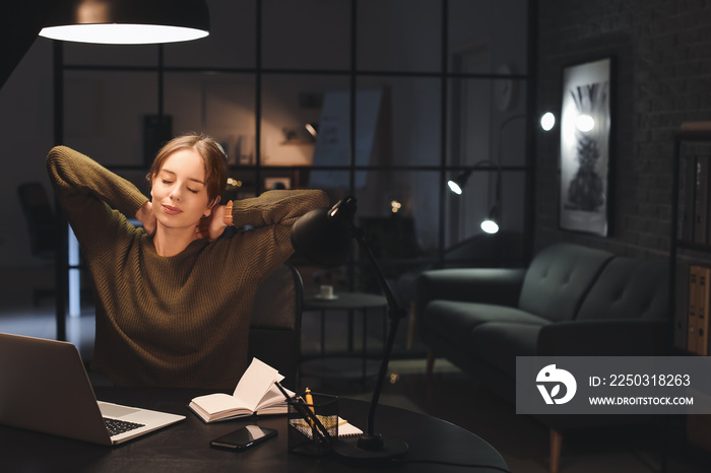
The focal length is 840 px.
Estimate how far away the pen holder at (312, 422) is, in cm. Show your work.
Edges: (304, 394), (304, 454)
True size across the line of sight ≈ 11.4 cm
Size in pixels = 454 - 394 = 60 px
Depth = focal length × true size / size in pixels = 840 × 11.4 / 60 = 159.6 cm
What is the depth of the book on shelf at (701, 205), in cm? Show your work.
Edges: (703, 155), (701, 244)
True size across the line of sight ≈ 34.5 cm
Size in pixels = √((703 - 701)² + (244 - 155)²) = 89 px
Depth = focal length × true size / size in pixels = 840 × 34.5 / 89 = 325.6 cm
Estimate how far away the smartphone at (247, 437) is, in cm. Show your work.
Edges: (210, 445), (277, 431)
True size across the line of sight ≈ 13.2 cm
Size in pixels = √((277 - 210)² + (445 - 431)²) = 68 px
Depth = focal length × true size / size in pixels = 840 × 13.2 / 68 = 163.1 cm
